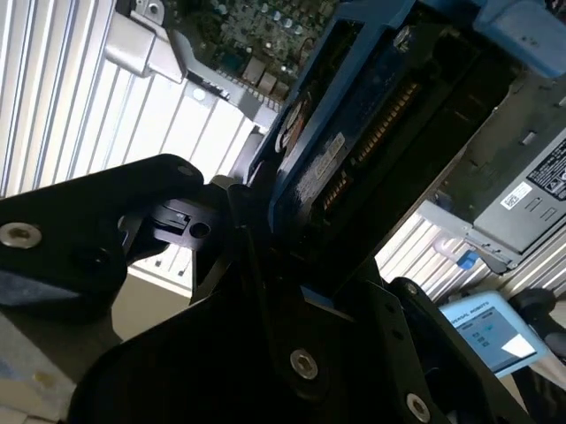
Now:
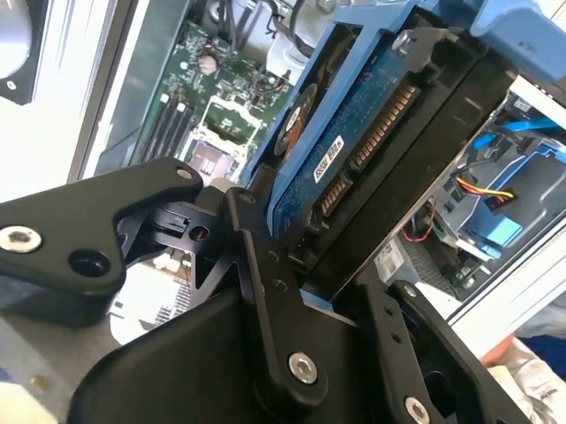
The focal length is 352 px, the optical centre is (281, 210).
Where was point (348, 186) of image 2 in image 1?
moved
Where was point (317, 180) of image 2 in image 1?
moved
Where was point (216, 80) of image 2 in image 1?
out of view
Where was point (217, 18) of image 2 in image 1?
out of view
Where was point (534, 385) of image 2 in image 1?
out of view
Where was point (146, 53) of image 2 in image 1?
out of view
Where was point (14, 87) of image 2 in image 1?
out of view
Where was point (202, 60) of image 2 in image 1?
out of view
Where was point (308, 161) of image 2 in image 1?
moved
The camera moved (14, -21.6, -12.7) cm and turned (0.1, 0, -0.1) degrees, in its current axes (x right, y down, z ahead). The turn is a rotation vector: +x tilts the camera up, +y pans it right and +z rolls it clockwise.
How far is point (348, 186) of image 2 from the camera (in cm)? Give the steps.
Same point in image 1: it moved, so can't triangulate
Depth ≈ 9.8 cm
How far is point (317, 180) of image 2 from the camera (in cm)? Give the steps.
Same point in image 1: it moved, so can't triangulate
Depth ≈ 10.8 cm
